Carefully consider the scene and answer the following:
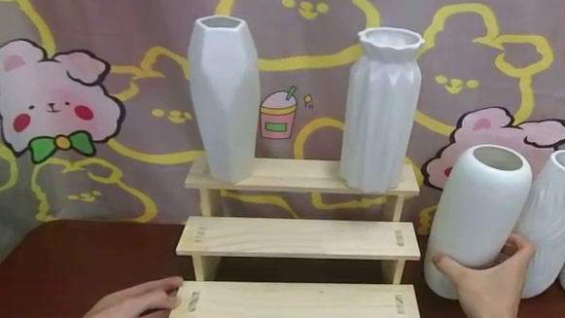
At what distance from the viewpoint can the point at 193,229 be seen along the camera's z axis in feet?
1.965

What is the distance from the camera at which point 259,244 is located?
567 mm

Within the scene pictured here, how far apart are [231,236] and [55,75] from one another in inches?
12.90

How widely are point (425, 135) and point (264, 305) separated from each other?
12.45 inches

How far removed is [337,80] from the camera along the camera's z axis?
61.4 centimetres

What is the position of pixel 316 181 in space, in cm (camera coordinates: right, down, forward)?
(4.4, 3.1, 58.5)

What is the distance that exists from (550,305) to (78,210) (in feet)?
2.396

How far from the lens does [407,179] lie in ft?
1.923

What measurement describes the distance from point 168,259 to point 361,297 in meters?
0.331

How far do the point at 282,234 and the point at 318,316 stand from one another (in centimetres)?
11.7

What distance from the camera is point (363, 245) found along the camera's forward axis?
1.841 feet

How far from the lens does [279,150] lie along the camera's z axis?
2.122ft

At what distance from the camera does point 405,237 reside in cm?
57.5

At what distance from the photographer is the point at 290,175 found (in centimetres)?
59.6

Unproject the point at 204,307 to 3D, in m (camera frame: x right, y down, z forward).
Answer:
(-0.090, 0.195, 0.559)

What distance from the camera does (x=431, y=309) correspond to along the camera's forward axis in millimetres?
584

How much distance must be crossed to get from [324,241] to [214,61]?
0.883ft

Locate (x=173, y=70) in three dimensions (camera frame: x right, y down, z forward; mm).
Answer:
(-136, -126, 613)
